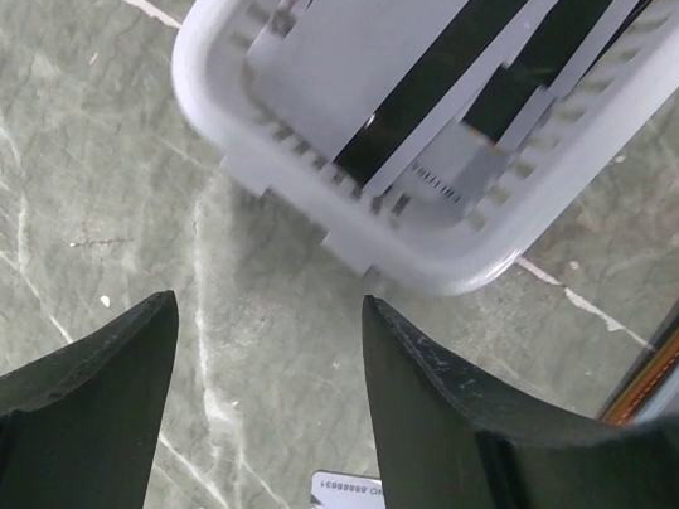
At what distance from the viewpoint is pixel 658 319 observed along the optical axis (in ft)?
0.63

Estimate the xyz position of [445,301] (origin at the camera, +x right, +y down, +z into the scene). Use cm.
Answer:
(3.6, 1.6, 19.3)

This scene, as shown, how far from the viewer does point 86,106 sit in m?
0.18

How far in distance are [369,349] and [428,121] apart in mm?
73

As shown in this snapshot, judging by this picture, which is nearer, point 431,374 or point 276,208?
point 431,374

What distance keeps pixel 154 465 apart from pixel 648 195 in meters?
0.21

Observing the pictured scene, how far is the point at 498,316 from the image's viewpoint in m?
0.19

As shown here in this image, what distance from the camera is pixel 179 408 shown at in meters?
0.21

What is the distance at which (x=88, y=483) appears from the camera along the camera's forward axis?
83 mm

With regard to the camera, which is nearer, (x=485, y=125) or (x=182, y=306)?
(x=485, y=125)

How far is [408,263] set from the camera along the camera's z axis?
15.1 cm

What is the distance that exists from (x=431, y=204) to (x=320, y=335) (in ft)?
0.21

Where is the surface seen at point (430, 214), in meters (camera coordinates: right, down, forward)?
(0.028, -0.012, 0.173)

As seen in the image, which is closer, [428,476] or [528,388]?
[428,476]

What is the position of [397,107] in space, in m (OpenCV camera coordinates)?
(0.017, -0.045, 0.167)

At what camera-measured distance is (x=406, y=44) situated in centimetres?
16.2

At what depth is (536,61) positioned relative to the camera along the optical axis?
0.16 metres

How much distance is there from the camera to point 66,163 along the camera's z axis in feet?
0.62

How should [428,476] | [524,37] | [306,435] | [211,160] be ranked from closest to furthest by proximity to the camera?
[428,476] → [524,37] → [211,160] → [306,435]

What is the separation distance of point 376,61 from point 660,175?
97 millimetres

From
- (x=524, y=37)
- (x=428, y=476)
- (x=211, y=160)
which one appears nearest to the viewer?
(x=428, y=476)

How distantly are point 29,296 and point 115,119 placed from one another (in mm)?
79

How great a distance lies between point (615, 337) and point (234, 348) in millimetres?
133
